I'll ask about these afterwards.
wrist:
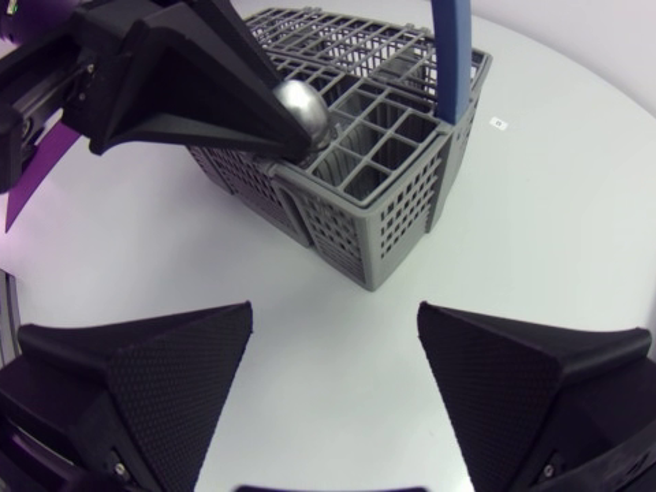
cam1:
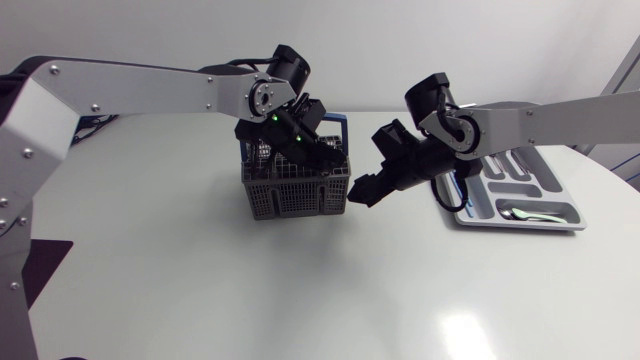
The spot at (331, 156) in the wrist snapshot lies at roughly 13.6 cm from the camera.
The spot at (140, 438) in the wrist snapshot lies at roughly 4.5 cm from the camera.
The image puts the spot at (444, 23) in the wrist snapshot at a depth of 9.0 cm.
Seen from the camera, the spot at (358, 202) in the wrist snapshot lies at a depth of 12.1 cm.
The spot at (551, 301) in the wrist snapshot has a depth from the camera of 19.4 cm.
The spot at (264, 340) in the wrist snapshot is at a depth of 22.4 cm.
